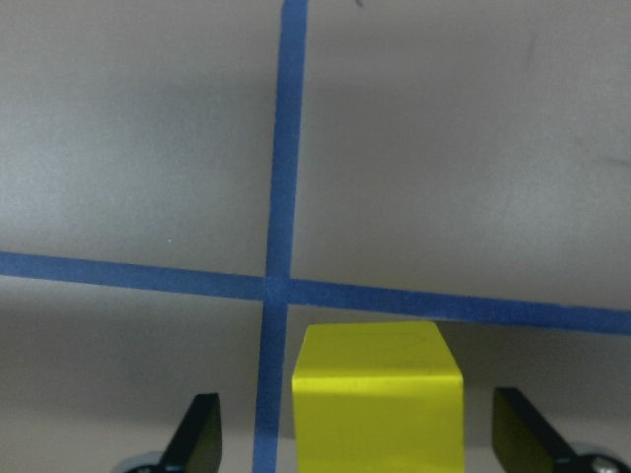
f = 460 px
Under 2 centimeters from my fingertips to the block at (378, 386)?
No

